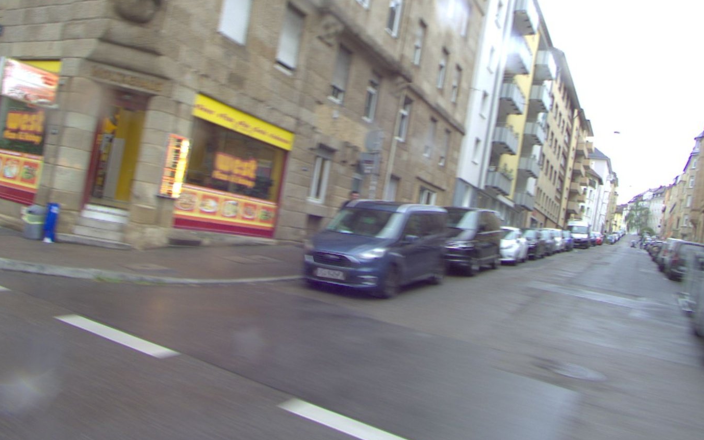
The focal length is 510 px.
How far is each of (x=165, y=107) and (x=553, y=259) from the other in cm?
2214

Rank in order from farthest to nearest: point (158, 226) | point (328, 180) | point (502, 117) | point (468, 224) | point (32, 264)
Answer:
point (502, 117), point (328, 180), point (468, 224), point (158, 226), point (32, 264)

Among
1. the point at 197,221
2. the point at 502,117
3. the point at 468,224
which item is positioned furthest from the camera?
the point at 502,117

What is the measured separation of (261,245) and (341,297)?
17.5 feet

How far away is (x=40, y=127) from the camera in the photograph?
1102 cm

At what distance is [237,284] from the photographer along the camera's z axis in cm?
895

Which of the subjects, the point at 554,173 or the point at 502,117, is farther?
the point at 554,173

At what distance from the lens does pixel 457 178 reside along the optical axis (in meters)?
28.0

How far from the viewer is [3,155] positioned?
11.6 meters

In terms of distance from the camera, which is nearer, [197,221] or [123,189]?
[197,221]

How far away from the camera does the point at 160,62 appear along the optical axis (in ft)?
33.8

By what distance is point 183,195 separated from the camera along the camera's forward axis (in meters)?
11.7

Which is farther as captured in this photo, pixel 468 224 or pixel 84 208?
pixel 468 224

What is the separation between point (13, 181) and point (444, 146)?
1951cm

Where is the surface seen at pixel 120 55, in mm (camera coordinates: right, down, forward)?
(-4667, -3186, 10109)

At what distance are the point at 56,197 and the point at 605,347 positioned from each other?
1027 cm

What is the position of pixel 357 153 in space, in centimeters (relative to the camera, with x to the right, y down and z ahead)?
(18, -223, 1773)

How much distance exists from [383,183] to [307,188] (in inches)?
204

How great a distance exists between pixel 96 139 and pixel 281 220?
5.47 m

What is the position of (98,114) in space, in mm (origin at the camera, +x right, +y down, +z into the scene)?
(-5404, -2175, 10700)

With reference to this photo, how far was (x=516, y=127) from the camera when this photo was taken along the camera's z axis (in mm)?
37232

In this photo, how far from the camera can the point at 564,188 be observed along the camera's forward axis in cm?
6659

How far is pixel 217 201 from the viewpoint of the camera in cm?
1265
